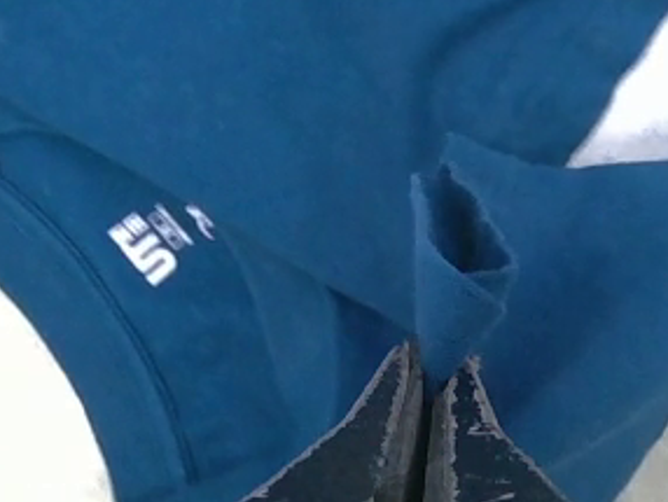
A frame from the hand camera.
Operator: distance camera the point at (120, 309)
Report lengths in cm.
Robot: 30.8 cm
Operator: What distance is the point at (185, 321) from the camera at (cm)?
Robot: 30.8 cm
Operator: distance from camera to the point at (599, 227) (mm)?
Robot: 261 mm
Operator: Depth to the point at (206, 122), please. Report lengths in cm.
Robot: 30.9 cm
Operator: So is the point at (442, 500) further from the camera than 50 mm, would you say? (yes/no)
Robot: yes
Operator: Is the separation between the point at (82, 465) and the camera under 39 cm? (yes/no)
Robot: yes
